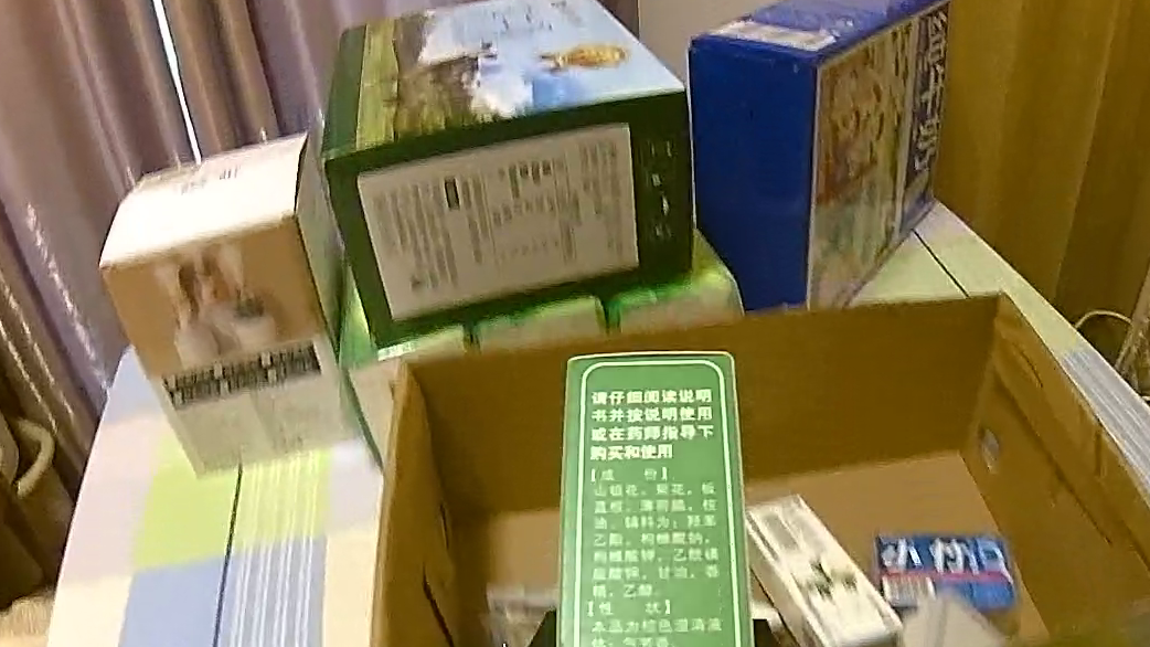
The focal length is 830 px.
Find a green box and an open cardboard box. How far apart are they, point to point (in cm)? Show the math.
Green box: at (650, 572), depth ~ 12.6 cm
Open cardboard box: at (1060, 441), depth ~ 39.5 cm
Offset in the image plane ~ 21.1 cm
Depth offset = 39.5 - 12.6 = 26.9 cm
Total distance = sqrt(offset in the image plane**2 + depth offset**2) = sqrt(21.1**2 + 26.9**2) = 34.2 cm
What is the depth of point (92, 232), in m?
1.270
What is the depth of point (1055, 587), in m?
0.413
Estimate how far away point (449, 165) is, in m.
0.416
